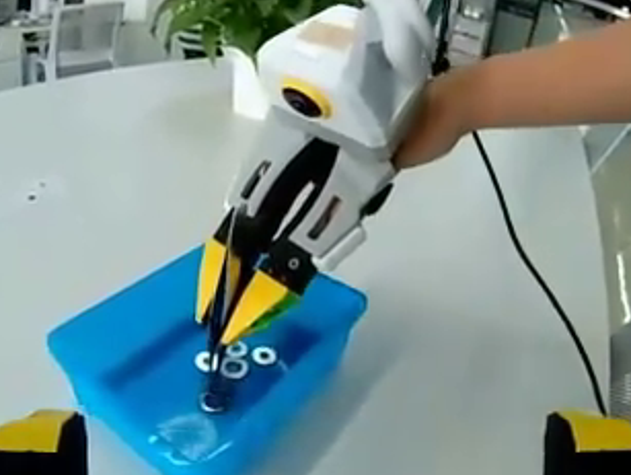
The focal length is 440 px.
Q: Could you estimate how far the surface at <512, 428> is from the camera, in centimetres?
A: ~26.0 cm
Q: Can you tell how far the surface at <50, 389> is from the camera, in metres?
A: ~0.229 m
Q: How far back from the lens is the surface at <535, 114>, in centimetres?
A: ~24.6 cm
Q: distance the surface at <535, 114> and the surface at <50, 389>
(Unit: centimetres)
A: ~35.9 cm
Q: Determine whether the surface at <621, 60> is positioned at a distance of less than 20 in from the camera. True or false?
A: True
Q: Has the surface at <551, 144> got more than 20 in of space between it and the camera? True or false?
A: True
